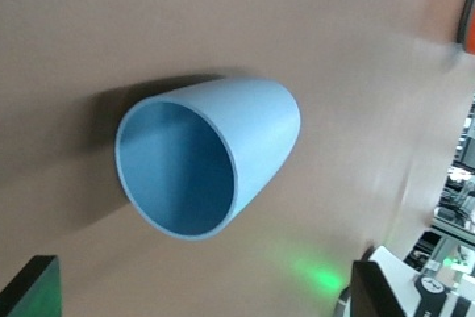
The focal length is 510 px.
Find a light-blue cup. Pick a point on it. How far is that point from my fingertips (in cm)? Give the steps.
Where the fingertips would meet: at (206, 290), depth ≈ 16.4 cm
Light-blue cup: at (200, 147), depth ≈ 32.3 cm
Forward = object depth - fingertip depth = 32.3 - 16.4 = 15.9 cm
Right of the fingertips ≈ -1.3 cm
Down from the fingertips ≈ -3.0 cm
Distance = √(forward² + right² + down²) = √(15.9² + (-1.3)² + (-3.0)²) = 16.2 cm
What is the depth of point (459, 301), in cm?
84.4
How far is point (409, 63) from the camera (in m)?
0.737
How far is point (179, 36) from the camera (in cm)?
29.3
